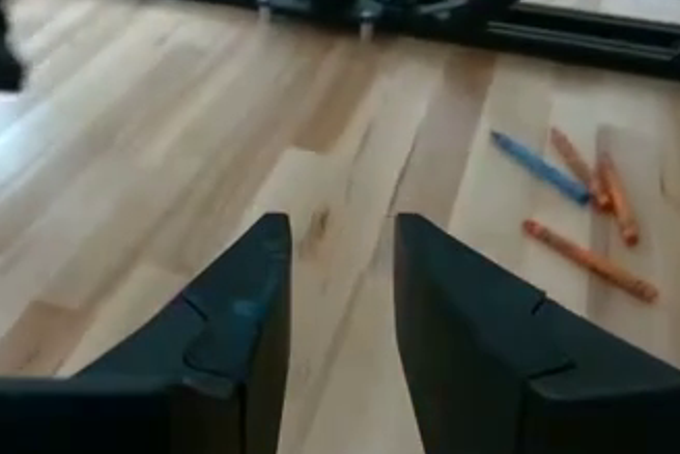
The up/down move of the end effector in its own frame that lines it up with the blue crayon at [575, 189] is 14 cm down.
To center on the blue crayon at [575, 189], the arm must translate right.
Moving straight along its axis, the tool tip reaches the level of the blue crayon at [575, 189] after 33 cm.
